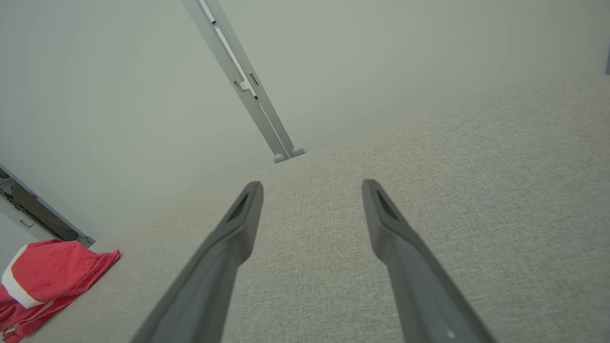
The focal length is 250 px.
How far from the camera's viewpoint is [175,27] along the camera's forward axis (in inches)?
25.63

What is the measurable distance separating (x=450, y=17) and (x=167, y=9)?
71.8cm

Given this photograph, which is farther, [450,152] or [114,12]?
[114,12]

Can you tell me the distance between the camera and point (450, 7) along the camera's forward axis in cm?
59.5

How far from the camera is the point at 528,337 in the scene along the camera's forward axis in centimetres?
14.9

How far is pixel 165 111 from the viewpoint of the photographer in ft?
2.593

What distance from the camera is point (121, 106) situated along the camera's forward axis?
78.9cm

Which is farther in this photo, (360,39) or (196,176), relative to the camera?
(196,176)

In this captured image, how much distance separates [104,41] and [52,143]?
0.500m

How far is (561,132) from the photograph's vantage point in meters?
0.257

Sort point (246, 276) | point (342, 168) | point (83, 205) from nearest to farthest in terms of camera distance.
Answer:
1. point (246, 276)
2. point (342, 168)
3. point (83, 205)

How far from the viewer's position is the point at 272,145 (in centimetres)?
84.0

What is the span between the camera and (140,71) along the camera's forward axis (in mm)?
723

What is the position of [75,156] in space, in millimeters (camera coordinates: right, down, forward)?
(-866, -56, 915)

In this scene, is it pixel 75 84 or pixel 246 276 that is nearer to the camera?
pixel 246 276

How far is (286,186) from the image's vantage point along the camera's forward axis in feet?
1.297

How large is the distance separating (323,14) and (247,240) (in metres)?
0.681

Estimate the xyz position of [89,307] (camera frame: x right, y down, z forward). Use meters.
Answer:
(-0.325, 0.207, 0.365)

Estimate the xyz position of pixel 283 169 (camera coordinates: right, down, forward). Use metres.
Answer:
(-0.038, -0.003, 0.452)

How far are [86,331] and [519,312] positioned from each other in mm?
486

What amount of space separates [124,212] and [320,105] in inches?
37.64

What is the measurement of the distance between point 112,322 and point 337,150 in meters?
0.404

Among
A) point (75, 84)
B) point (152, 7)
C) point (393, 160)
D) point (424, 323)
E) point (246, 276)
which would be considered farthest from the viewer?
point (75, 84)
